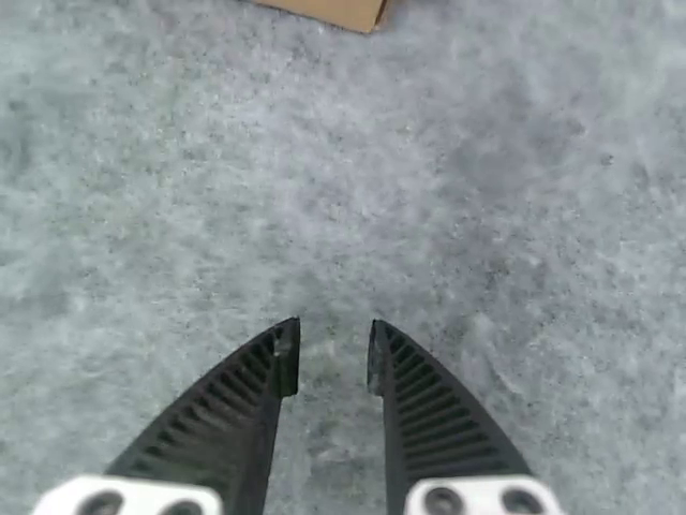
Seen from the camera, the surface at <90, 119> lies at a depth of 14.4 centimetres.
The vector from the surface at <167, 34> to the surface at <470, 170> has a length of 10.4 centimetres.
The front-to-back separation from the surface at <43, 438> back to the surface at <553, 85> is 3.6 centimetres.
